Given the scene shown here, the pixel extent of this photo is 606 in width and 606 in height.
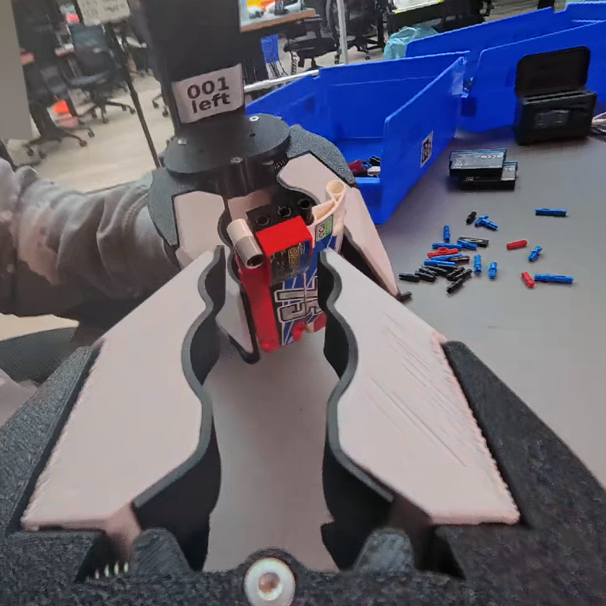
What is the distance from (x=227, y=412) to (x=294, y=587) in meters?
0.236

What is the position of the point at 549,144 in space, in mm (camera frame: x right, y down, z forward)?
(287, -187, 546)

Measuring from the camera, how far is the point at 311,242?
149 mm

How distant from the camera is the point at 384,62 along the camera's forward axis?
61.9cm

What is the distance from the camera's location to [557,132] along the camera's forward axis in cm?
54.0

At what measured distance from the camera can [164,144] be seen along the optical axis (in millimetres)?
3661

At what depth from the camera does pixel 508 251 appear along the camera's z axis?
377mm

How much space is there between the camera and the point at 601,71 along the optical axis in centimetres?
60.8

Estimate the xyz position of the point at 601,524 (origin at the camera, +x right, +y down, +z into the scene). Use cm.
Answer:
(4.1, 3.0, 6.5)

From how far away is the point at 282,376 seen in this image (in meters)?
0.300

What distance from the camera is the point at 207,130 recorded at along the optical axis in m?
0.256

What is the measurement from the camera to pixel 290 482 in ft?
0.769

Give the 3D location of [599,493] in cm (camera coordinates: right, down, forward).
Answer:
(4.3, 2.8, 7.0)
